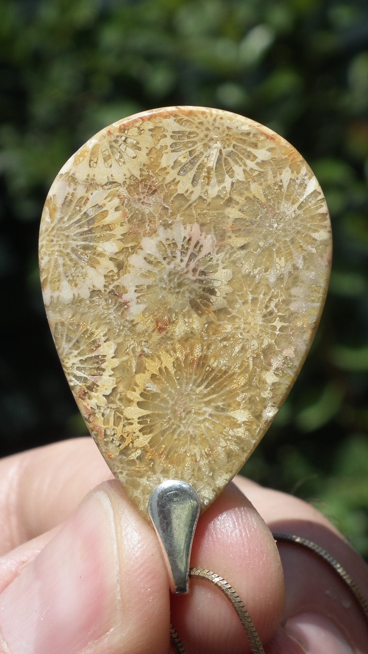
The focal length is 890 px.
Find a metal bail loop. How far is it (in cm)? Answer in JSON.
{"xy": [175, 528], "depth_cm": 9.7}
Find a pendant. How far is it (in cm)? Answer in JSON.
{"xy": [183, 299], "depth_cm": 9.9}
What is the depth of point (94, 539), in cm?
9.9
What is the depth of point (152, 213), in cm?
9.9
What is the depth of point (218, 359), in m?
0.100
